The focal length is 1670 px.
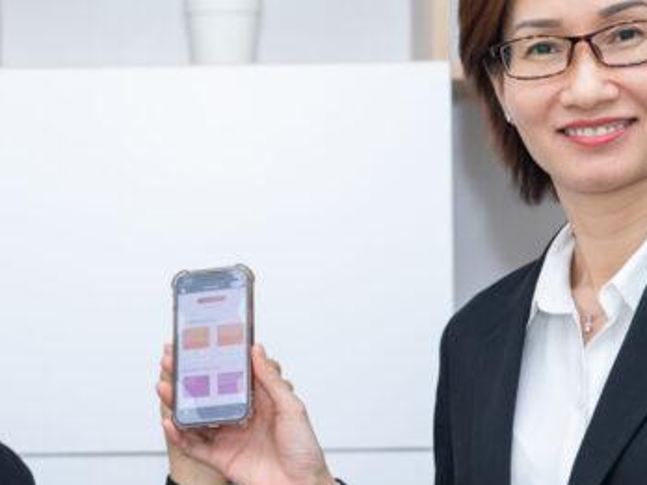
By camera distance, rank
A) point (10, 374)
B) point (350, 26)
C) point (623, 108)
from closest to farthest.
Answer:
1. point (623, 108)
2. point (10, 374)
3. point (350, 26)

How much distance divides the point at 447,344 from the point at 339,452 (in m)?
0.89

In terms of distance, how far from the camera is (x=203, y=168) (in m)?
2.56

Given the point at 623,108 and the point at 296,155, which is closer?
the point at 623,108

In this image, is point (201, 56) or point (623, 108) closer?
point (623, 108)

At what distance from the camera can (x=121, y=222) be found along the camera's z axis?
2.55 metres

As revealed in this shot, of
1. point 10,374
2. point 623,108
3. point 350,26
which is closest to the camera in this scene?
point 623,108

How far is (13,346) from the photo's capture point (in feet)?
8.32

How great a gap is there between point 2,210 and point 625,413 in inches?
54.8

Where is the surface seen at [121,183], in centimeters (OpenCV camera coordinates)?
(-31, -9, 255)

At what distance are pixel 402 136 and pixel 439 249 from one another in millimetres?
182

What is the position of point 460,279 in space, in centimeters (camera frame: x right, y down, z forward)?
(25, 7, 304)

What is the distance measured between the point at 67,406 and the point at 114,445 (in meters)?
0.09

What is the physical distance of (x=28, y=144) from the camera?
8.35ft

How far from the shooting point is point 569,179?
4.92 ft

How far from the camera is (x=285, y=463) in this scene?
159cm

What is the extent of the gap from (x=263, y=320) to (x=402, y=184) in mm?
297

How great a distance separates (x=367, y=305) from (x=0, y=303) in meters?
0.56

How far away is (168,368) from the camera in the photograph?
63.0 inches

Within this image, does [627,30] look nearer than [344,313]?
Yes

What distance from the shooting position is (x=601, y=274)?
154 cm

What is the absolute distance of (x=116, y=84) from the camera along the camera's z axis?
255 cm

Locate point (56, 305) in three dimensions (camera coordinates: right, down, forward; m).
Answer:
(-0.41, 0.10, 2.54)
